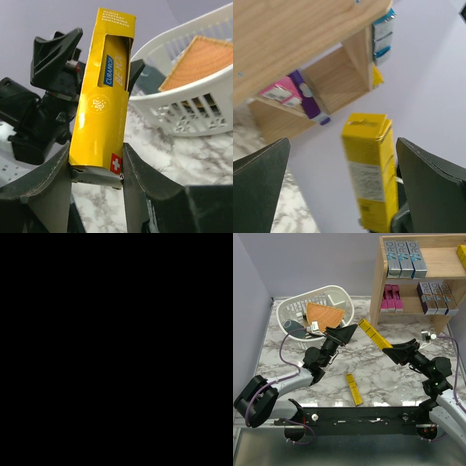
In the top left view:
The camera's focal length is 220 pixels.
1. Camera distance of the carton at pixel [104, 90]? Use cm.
14.7
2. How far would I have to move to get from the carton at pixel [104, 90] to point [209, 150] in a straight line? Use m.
0.387
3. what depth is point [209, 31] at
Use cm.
60.2
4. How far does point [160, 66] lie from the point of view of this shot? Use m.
0.731
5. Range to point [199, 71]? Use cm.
56.6
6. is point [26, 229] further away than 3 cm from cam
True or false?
True
